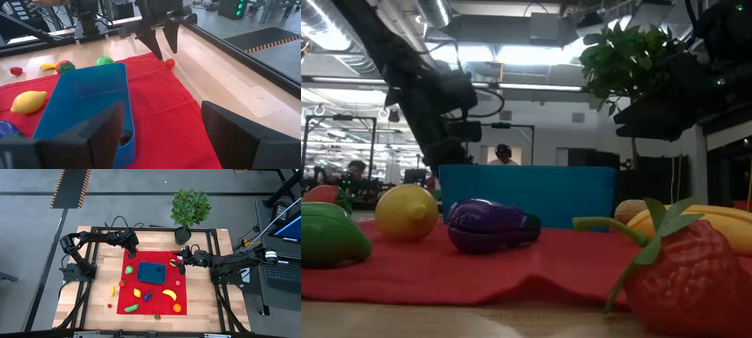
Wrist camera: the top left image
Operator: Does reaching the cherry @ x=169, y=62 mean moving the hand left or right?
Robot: right
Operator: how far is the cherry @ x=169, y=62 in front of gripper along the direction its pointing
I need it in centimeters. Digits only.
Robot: 29
